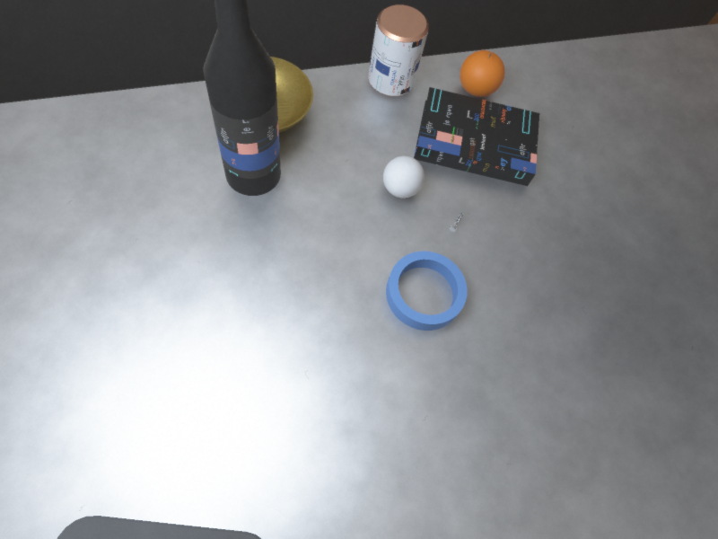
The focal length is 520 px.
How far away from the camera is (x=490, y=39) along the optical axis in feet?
4.299

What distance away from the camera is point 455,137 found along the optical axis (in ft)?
2.464

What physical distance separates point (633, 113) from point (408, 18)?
1.347 feet

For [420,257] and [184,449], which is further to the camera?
[420,257]

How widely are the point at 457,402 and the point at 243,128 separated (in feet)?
1.320

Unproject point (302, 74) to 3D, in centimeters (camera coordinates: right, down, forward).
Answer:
(-8.3, -28.8, 76.3)

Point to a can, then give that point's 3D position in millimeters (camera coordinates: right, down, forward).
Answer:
(397, 49), at (54, -308, 727)

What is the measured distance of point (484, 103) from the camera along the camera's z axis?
30.94 inches

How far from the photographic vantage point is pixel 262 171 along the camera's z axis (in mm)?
663

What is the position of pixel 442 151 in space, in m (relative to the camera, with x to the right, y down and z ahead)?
(0.118, -0.168, 0.738)

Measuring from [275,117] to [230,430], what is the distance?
36.0 cm

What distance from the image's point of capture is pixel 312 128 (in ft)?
2.519

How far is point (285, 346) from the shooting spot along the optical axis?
0.620 m

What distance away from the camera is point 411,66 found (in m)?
0.762

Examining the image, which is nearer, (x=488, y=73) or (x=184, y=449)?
(x=184, y=449)

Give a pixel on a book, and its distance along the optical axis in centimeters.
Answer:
[478,136], 75.6 centimeters

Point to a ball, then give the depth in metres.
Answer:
(403,177), 0.684 metres

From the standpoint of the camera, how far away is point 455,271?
66.1 centimetres

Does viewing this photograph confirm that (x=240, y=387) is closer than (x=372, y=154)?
Yes
